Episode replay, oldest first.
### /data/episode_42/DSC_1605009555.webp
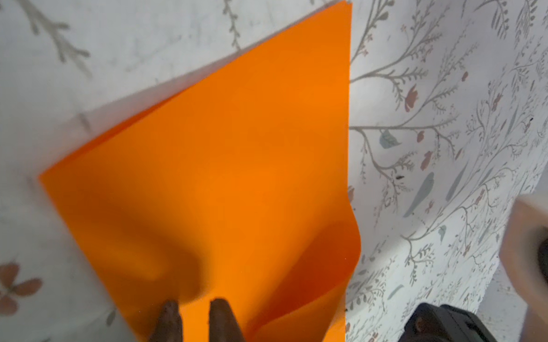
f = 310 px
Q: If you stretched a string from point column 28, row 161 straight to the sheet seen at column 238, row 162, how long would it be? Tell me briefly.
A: 5.3 centimeters or so.
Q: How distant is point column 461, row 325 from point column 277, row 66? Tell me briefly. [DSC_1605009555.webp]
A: My estimate is 14.2 centimeters.
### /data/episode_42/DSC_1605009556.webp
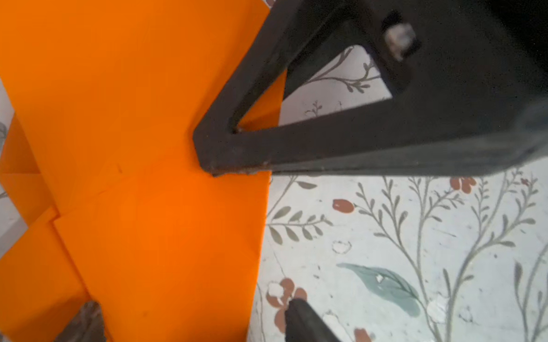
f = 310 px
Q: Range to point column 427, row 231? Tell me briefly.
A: Maybe 15.8 centimeters.
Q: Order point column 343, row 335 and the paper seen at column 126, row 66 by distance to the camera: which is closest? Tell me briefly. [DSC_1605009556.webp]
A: The paper seen at column 126, row 66 is closest.
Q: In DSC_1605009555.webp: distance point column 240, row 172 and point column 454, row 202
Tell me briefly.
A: They're about 24.1 centimeters apart.
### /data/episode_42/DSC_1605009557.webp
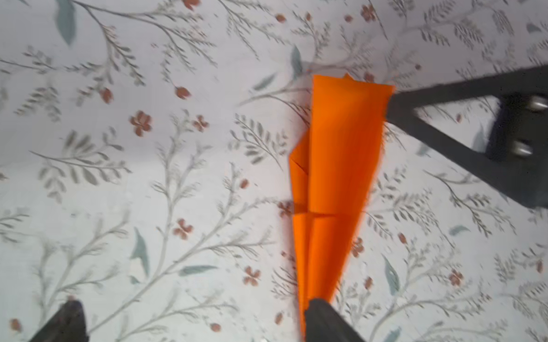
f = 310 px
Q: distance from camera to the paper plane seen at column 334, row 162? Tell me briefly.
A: Roughly 26.5 centimeters.
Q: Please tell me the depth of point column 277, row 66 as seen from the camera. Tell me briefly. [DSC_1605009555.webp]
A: The depth is 8.8 centimeters.
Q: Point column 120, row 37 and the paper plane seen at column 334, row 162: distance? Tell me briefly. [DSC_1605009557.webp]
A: Roughly 19.0 centimeters.
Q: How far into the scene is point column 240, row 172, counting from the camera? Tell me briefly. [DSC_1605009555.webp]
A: Maybe 9.2 centimeters.
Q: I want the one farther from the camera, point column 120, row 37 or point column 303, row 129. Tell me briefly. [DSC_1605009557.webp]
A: It would be point column 303, row 129.
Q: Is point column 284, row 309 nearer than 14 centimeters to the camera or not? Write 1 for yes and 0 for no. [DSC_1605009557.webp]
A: 0
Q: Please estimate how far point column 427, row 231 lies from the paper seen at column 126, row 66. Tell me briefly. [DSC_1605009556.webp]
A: That's roughly 14.3 centimeters.
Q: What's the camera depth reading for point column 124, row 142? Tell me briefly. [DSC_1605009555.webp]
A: Around 6.2 centimeters.
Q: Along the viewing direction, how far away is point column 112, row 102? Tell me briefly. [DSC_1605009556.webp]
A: It's about 9.9 centimeters away.
